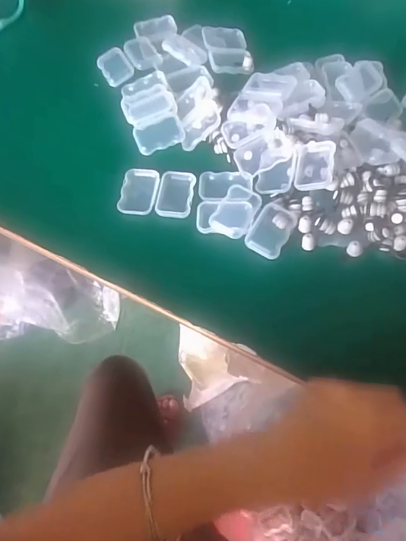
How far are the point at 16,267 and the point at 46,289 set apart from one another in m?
0.098

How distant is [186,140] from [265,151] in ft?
0.306

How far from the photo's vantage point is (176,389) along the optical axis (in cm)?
112.4

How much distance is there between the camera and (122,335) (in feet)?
3.791

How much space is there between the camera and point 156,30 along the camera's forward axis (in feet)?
1.936

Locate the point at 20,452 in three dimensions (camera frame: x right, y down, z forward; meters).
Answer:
(-0.461, 0.459, 1.069)

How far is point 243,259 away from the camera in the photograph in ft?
1.403

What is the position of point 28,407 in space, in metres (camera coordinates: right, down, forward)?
(-0.456, 0.359, 1.107)

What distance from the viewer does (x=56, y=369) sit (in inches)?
45.19

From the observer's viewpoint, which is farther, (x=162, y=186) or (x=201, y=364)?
(x=201, y=364)

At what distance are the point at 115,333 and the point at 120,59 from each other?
2.512ft

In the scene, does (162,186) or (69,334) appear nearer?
(162,186)

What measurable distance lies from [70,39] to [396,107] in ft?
1.780

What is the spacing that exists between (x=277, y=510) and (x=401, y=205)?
0.585 meters

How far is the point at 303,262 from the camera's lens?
0.415 meters

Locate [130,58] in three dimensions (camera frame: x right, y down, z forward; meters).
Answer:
(-0.094, -0.274, 0.548)

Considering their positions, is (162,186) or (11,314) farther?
(11,314)

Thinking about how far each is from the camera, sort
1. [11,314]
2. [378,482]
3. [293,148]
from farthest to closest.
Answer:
[11,314]
[293,148]
[378,482]

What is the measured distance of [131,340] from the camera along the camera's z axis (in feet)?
3.774

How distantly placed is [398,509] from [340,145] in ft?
2.314

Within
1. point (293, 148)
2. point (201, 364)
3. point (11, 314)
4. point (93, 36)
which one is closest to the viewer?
point (293, 148)

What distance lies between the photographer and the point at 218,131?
0.468 meters

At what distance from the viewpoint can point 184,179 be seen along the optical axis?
0.454 m
